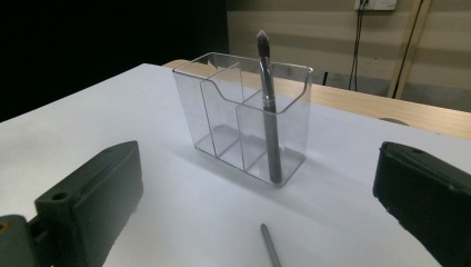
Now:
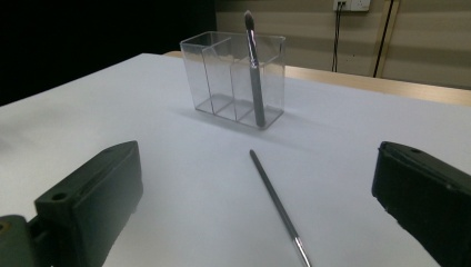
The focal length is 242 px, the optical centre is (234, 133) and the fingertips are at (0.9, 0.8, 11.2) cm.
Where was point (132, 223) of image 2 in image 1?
out of view
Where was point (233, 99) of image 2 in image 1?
[240, 135]
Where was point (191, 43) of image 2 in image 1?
[187, 72]
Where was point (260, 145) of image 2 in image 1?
[275, 213]
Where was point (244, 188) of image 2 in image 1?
out of view
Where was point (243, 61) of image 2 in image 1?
[255, 101]
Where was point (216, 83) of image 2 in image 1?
[217, 117]
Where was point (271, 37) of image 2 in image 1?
[293, 66]
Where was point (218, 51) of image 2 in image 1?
[222, 81]
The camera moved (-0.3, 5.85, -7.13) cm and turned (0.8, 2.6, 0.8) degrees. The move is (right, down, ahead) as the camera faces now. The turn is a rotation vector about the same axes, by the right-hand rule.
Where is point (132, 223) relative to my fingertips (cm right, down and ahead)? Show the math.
In image 1: out of view, so can't triangulate
Depth ≈ 21.1 cm
Right of the camera = (x − centre x) × depth / focal length = (132 − 234) × 21.1 / 242 = -8.9 cm
Down from the camera = (y − centre y) × depth / focal length = (223 − 133) × 21.1 / 242 = 7.8 cm
Offset = (right, down, depth) − fingertips = (-8.9, 7.8, 21.1) − (0.9, 0.8, 11.2) = (-9.8, 7.0, 9.9) cm
Between the fingers? no
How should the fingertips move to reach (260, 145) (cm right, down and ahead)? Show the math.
In image 1: (275, 213)
Lens distortion: small
Without the rotation = (275, 213) rotated by (-0.8, -2.6, -0.8) degrees = (265, 216)
Shift in y = 216 − 145 = 71 px
Pixels from centre = 216 − 133 = 83 px
Depth = (focal length × move down − pixels from centre × move ahead) / shift = (242 × 5.85 − 83 × (-7.13)) / 71 = (1415.7 − (-591.79)) / 71 = 2007.49 / 71 = 28.3 cm
Right of the camera = (x − centre x) × depth / focal length = (260 − 234) × 28.3 / 242 = 3.0 cm
Down from the camera = (y − centre y) × depth / focal length = (145 − 133) × 28.3 / 242 = 1.4 cm
Offset = (right, down, depth) − fingertips = (3.0, 1.4, 28.3) − (0.9, 0.8, 11.2) = (2.1, 0.6, 17.1) cm
Between the fingers? no
